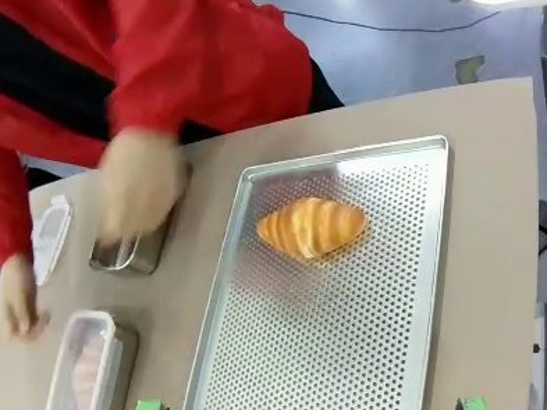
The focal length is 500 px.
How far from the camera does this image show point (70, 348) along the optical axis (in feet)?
2.413

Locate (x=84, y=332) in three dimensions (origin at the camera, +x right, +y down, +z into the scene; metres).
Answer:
(-0.307, 0.198, 0.755)

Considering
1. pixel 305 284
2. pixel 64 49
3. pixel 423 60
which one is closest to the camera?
pixel 305 284

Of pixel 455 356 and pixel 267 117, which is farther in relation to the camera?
pixel 267 117

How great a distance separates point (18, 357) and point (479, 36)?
1.822 metres

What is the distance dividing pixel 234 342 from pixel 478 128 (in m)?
0.389

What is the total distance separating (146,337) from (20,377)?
40.6 centimetres

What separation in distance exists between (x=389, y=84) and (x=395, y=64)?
101mm

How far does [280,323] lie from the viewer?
57.9cm

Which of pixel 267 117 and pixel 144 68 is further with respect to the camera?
pixel 267 117

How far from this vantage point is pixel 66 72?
69.0 centimetres

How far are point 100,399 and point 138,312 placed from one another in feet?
0.510

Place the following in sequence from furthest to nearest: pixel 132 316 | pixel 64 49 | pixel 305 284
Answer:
pixel 132 316 > pixel 64 49 > pixel 305 284

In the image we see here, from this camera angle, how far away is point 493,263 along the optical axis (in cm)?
46.1

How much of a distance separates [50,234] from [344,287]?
0.755 meters

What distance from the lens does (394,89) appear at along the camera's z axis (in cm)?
187.9

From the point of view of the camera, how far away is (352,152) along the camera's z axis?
622 millimetres

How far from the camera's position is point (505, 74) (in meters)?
1.611

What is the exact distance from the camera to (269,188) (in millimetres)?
695

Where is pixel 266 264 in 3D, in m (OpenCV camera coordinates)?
(-0.009, 0.075, 0.634)

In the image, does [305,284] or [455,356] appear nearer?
[455,356]

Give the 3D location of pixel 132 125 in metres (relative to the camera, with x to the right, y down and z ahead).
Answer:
(-0.157, -0.090, 0.546)

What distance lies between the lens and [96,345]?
0.735m
